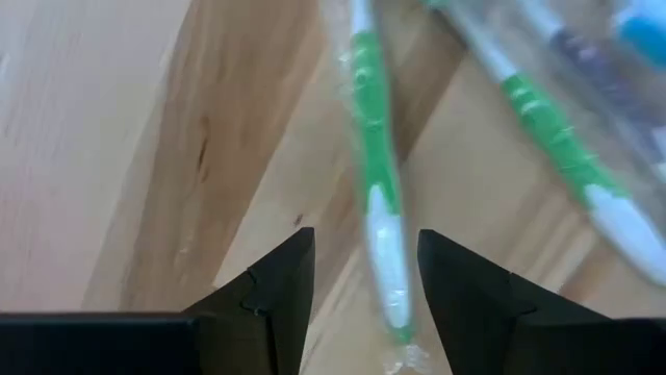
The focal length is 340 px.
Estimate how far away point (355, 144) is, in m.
0.126
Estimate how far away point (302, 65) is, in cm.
11.8
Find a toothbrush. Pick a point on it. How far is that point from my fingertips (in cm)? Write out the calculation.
Where the fingertips would meet: pixel (367, 249), depth ≈ 11.0 cm
Toothbrush: pixel (620, 222), depth ≈ 13.7 cm
Ahead = object depth - fingertip depth = 13.7 - 11.0 = 2.7 cm
Right of the fingertips ≈ 10.7 cm
Down from the fingertips ≈ -0.6 cm
Total distance = √(ahead² + right² + down²) = √(2.7² + 10.7² + (-0.6)²) = 11.1 cm
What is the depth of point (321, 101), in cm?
12.2
